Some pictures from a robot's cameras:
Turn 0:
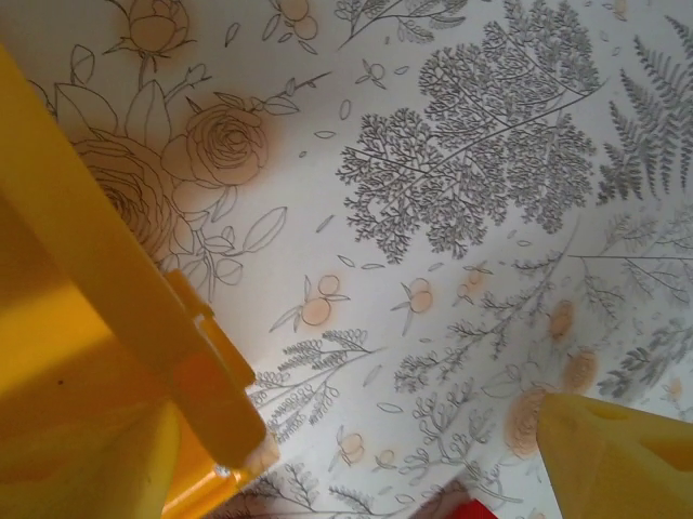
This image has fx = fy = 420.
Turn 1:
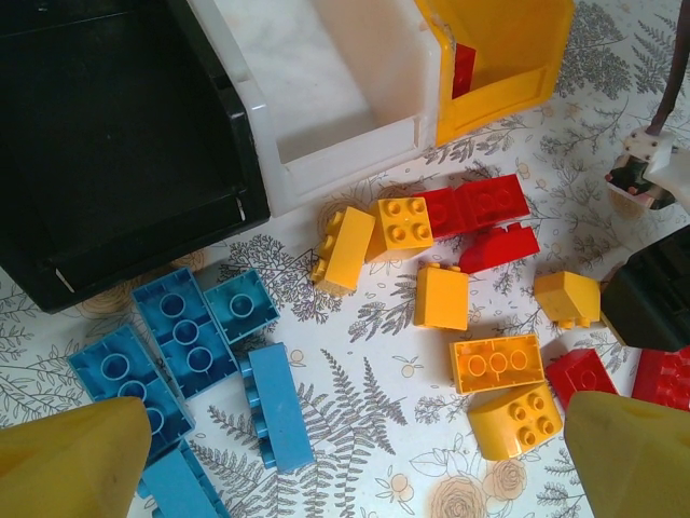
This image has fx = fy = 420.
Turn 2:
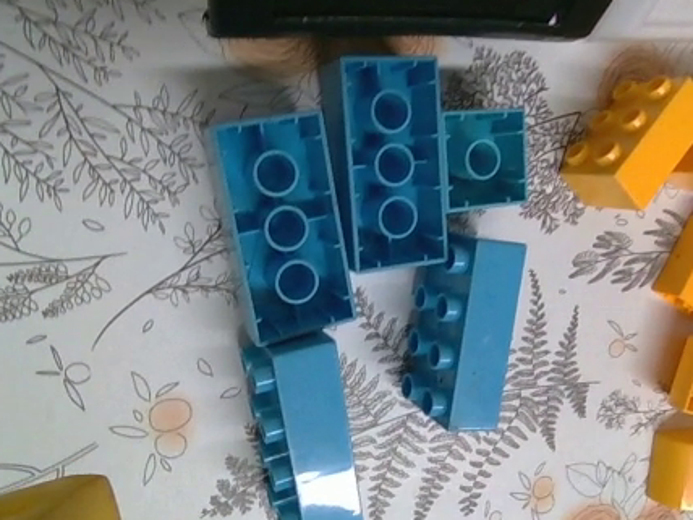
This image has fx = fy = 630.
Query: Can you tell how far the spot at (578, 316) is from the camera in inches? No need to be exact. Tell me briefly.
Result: Approximately 10 inches.
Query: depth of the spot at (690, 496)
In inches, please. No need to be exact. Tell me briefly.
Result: Its depth is about 11 inches.
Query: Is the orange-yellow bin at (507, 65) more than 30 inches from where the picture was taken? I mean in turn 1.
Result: No.
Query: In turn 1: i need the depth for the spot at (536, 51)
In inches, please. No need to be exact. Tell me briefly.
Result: The depth is 12 inches.
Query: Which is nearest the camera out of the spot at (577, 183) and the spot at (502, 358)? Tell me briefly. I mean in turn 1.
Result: The spot at (502, 358) is closest.
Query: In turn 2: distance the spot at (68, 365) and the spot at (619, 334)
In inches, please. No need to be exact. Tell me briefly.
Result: Estimated: 8 inches.
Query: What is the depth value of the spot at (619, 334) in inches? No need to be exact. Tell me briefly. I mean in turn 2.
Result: About 10 inches.
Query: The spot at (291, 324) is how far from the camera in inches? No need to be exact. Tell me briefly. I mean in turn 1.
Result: Its depth is about 10 inches.
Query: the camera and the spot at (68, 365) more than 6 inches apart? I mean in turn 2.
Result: Yes.
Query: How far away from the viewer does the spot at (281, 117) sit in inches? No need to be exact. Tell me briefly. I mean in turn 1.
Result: Roughly 11 inches.
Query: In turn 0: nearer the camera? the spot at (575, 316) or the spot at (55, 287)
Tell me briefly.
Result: Closer: the spot at (55, 287)
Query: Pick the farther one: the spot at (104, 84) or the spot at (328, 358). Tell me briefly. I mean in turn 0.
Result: The spot at (328, 358) is more distant.
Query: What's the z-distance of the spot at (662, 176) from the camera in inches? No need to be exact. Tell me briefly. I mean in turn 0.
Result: The depth is 10 inches.
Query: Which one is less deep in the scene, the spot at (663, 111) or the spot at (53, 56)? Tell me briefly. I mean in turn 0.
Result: The spot at (53, 56) is closer.
